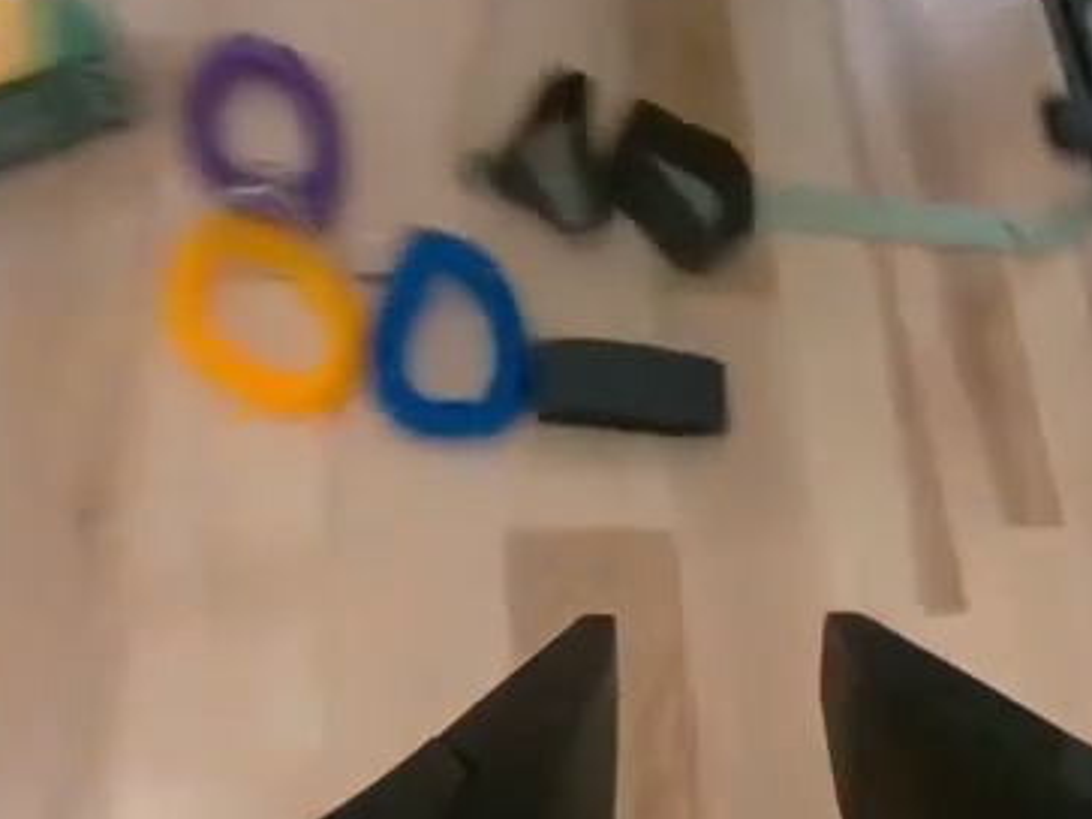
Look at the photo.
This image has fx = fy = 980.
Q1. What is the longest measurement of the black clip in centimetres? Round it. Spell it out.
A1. Five centimetres.

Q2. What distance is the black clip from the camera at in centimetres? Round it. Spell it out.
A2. Twenty-six centimetres.

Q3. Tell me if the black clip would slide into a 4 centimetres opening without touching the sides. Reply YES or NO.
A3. YES.

